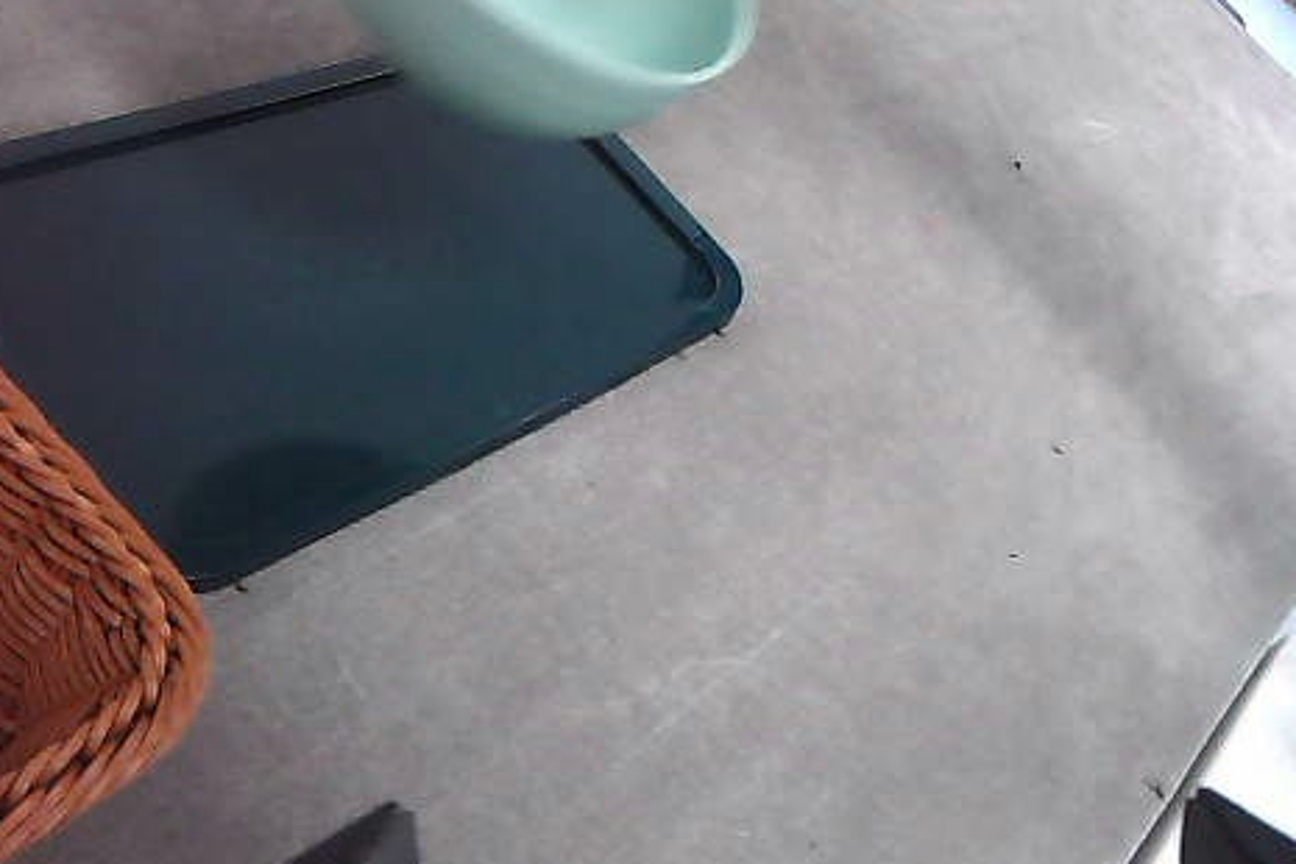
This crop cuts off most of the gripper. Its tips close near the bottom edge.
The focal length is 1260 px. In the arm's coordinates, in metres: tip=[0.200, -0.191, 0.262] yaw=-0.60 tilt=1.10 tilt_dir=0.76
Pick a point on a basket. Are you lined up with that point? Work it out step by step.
Basket: pixel (4, 614)
Going straight down, the gripper lands: below the picture
Gap right in the picture ~ -0.127 m
Gap up in the picture ~ 0.124 m
Picture right, in the arm's axes = (cos(yaw), sin(yaw)) = (cos(-0.60), sin(-0.60)) = (0.825, -0.565)
Picture up, in the arm's axes = (-sin(yaw), cos(yaw)) = (0.565, 0.825)
Move = gap right * picture right + gap up * picture up = -0.127 * (0.825, -0.565) + 0.124 * (0.565, 0.825) = (-0.035, 0.174) m
Target = tip + move = (0.200, -0.191) + (-0.035, 0.174) = (0.165, -0.017) m
Length of the move = sqrt((-0.035)**2 + 0.174**2) = 0.177 m
Lined up (within 0.02 m)? 0.177 >= 0.02, so no
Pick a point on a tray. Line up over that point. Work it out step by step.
Tray: pixel (310, 335)
Going straight down, the gripper lands: below the picture
Gap right in the picture ~ -0.088 m
Gap up in the picture ~ 0.263 m
Picture right, in the arm's axes = (cos(yaw), sin(yaw)) = (cos(-0.60), sin(-0.60)) = (0.825, -0.565)
Picture up, in the arm's axes = (-sin(yaw), cos(yaw)) = (0.565, 0.825)
Move = gap right * picture right + gap up * picture up = -0.088 * (0.825, -0.565) + 0.263 * (0.565, 0.825) = (0.076, 0.267) m
Target = tip + move = (0.200, -0.191) + (0.076, 0.267) = (0.276, 0.076) m
Length of the move = sqrt(0.076**2 + 0.267**2) = 0.278 m
Lined up before the move (within 0.02 m)? 0.278 >= 0.02, so no
